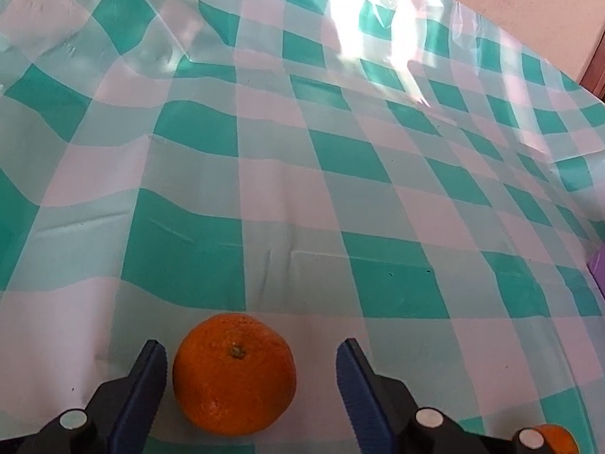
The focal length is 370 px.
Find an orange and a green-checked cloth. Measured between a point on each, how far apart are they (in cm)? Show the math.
Orange: at (232, 369), depth ≈ 10.4 cm
Green-checked cloth: at (121, 128), depth ≈ 22.4 cm
Offset in the image plane ≈ 14.5 cm
Depth offset = 22.4 − 10.4 = 12.0 cm
Distance = √(offset in the image plane² + depth offset²) = √(14.5² + 12.0²) = 18.8 cm
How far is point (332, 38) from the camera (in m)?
0.427
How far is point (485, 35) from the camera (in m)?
0.443
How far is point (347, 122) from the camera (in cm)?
30.5
